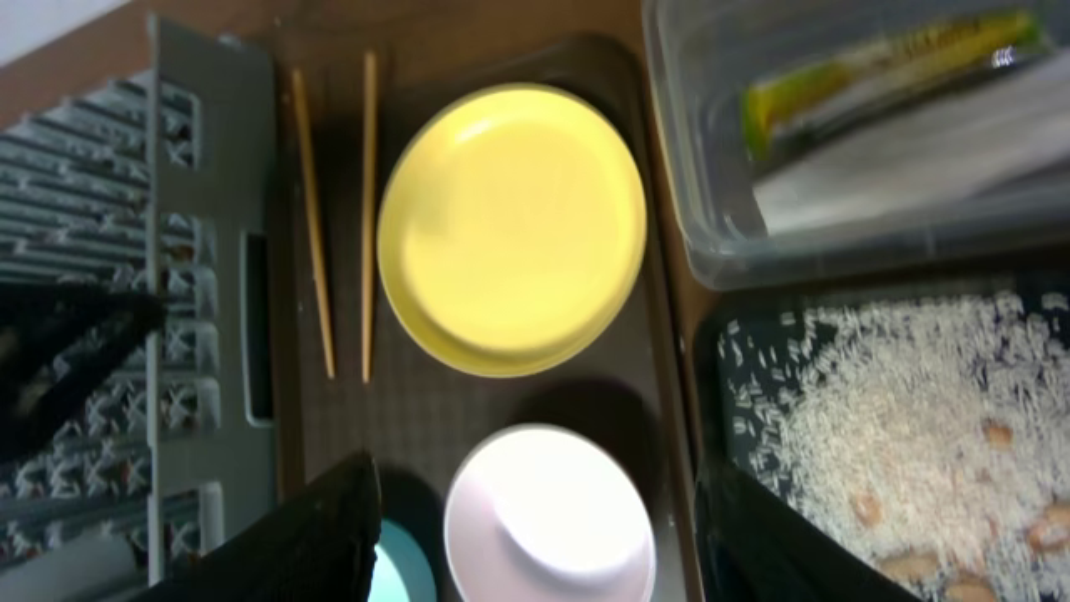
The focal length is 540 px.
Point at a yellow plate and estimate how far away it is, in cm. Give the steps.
Location: (514, 214)
Endpoints: (511, 86), (511, 375)
Apparent span = 375 − 86 = 289 px
Real span ≈ 18.8 cm
Depth = focal length × real span ÷ apparent span = 540 × 18.8 ÷ 289 = 35.1 cm
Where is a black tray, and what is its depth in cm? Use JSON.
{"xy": [428, 408], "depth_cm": 37.6}
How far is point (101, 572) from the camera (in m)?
0.415
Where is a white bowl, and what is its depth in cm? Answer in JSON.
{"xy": [547, 520], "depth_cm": 33.0}
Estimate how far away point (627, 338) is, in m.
0.329
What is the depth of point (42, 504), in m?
0.491
